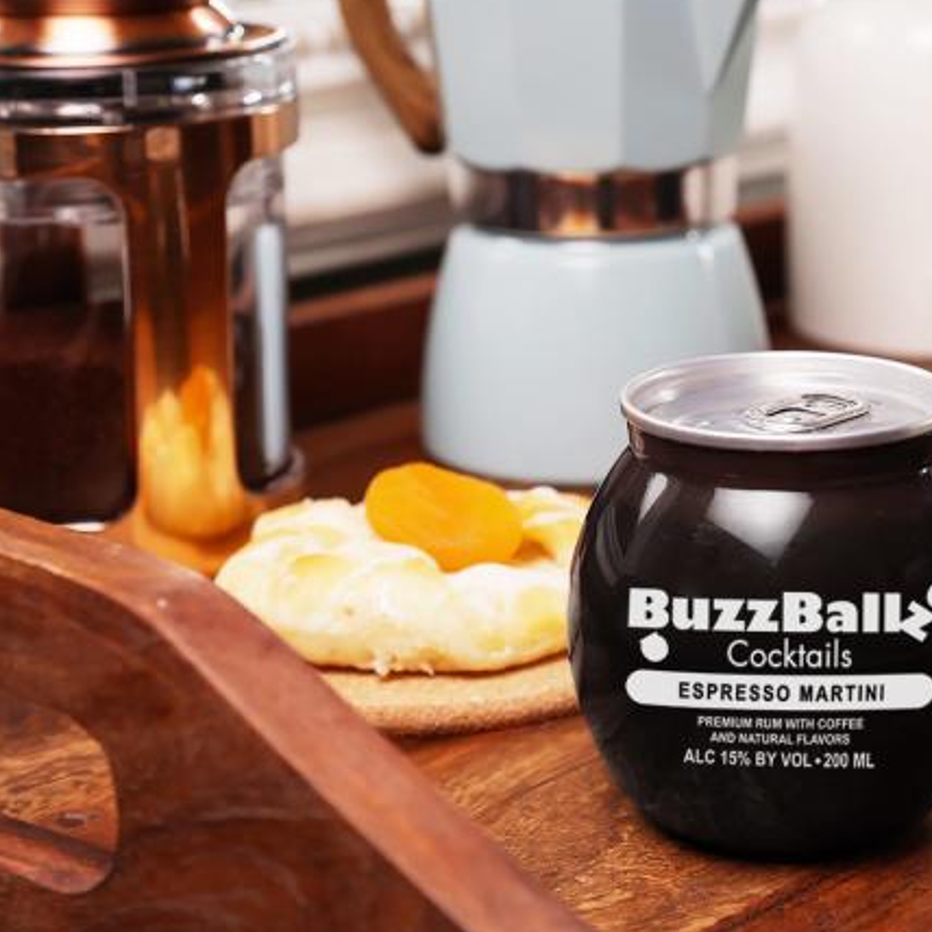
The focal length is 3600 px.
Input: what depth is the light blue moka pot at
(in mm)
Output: 823 millimetres
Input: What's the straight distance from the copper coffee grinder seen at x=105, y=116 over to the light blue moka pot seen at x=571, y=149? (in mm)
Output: 132 millimetres
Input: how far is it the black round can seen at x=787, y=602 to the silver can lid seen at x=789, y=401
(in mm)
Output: 47 millimetres
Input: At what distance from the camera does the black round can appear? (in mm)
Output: 606 millimetres
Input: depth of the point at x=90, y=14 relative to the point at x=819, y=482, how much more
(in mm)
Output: 113 millimetres
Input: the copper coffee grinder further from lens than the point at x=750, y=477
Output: Yep
